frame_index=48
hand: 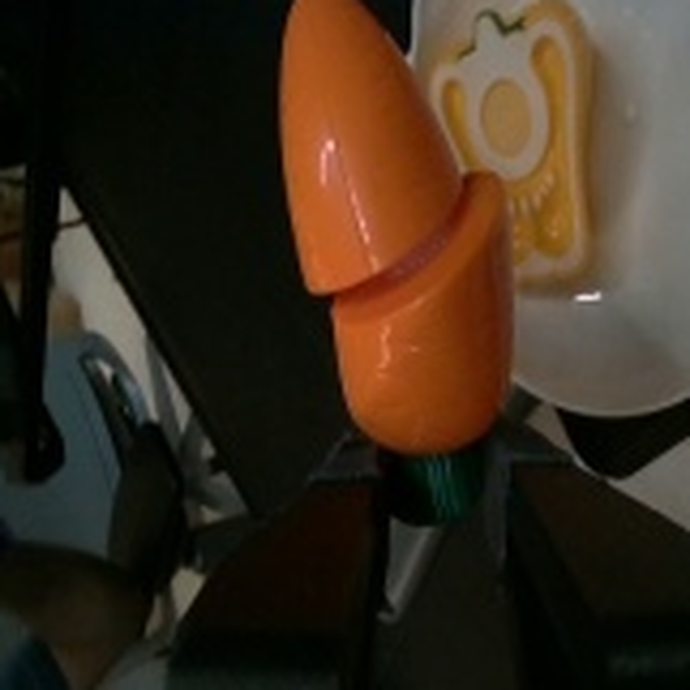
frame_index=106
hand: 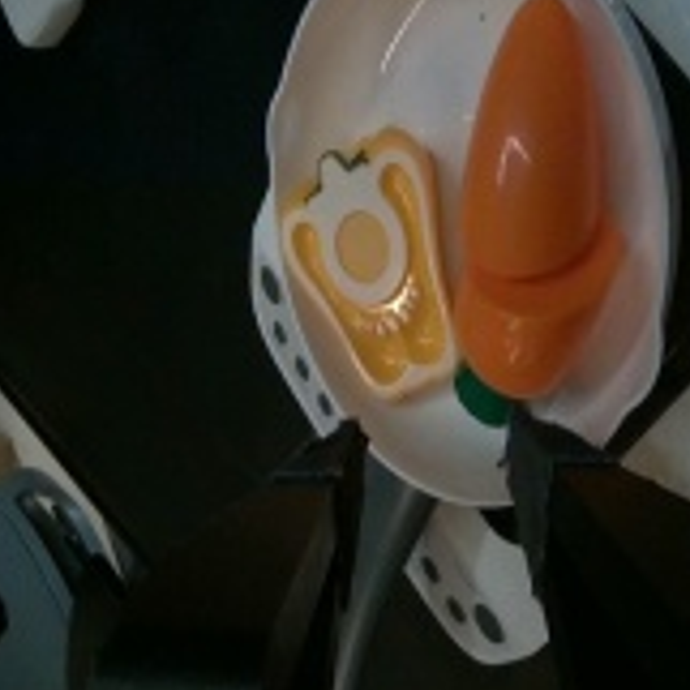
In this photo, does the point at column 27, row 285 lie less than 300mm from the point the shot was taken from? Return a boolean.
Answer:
false
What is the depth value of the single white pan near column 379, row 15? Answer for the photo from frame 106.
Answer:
approx. 174mm
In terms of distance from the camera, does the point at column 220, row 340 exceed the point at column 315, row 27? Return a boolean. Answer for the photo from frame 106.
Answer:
true
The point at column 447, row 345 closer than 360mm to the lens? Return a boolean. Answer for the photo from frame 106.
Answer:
true
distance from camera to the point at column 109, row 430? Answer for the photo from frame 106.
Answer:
approx. 393mm
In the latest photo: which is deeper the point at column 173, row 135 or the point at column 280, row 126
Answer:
the point at column 173, row 135
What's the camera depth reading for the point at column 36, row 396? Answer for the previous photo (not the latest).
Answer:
approx. 631mm
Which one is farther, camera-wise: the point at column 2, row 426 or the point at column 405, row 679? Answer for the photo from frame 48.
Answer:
the point at column 2, row 426
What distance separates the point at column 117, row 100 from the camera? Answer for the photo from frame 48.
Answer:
approx. 439mm
